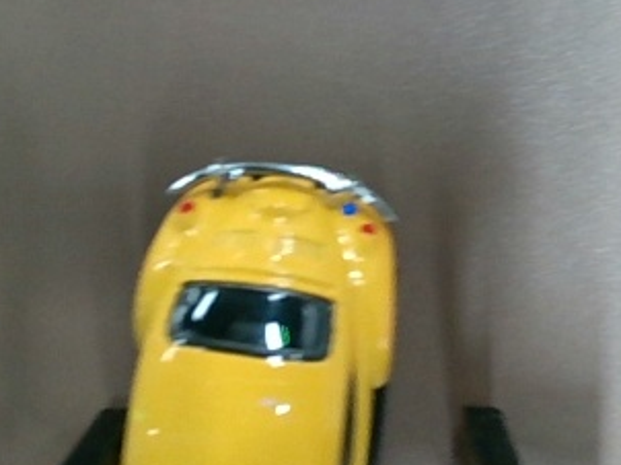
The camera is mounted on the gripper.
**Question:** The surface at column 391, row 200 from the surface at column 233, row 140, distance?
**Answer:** 31 mm

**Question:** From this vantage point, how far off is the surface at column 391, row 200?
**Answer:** 144 mm

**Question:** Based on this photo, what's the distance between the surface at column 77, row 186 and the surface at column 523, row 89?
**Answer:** 84 mm

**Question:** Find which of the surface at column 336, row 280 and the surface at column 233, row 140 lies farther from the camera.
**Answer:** the surface at column 233, row 140

